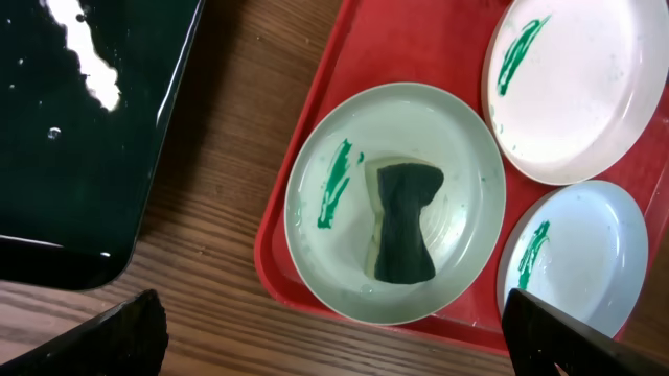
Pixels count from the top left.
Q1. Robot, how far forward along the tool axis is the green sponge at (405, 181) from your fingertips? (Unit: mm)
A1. About 149 mm along the axis.

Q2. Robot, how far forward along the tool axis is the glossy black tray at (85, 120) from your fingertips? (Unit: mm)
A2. About 130 mm along the axis.

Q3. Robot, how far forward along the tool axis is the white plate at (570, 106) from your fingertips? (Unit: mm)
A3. About 242 mm along the axis.

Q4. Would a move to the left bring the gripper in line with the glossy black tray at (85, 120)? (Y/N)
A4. Y.

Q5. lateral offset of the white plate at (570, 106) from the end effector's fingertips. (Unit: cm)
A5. Maybe 21.7 cm right.

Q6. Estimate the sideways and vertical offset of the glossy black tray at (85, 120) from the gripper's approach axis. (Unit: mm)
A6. Shift 151 mm left and 20 mm up.

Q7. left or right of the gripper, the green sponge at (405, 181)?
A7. For the green sponge at (405, 181), it's right.

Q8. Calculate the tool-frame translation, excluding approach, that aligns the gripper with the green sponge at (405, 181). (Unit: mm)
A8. Shift 50 mm right and 29 mm down.

